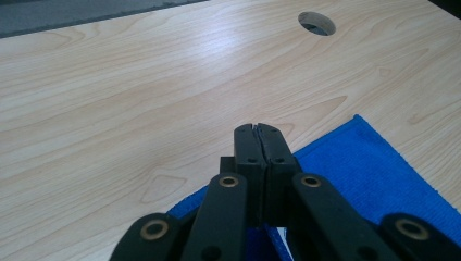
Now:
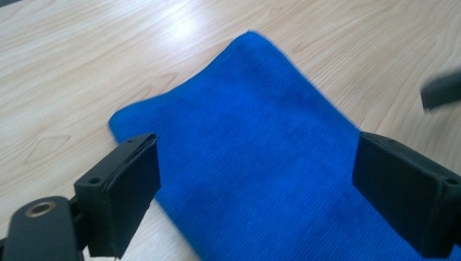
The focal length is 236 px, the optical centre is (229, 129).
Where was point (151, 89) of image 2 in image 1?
hidden
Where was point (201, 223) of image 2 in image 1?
out of view
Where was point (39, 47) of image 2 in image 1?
[153, 66]
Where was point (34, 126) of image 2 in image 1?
[148, 159]
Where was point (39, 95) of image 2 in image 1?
[153, 121]
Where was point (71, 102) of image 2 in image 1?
[186, 137]
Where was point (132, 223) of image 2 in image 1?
on the gripper
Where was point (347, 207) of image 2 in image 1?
out of view
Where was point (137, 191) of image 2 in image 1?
on the gripper
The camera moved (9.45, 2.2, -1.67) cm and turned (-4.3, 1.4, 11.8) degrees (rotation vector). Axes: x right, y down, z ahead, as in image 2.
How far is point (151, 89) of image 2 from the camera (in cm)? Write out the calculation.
Match in image 1: hidden, so can't triangulate
Depth by eye ≈ 20.4 cm
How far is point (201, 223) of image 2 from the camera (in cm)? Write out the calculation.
Match in image 1: out of view, so can't triangulate
Depth by eye ≈ 15.1 cm
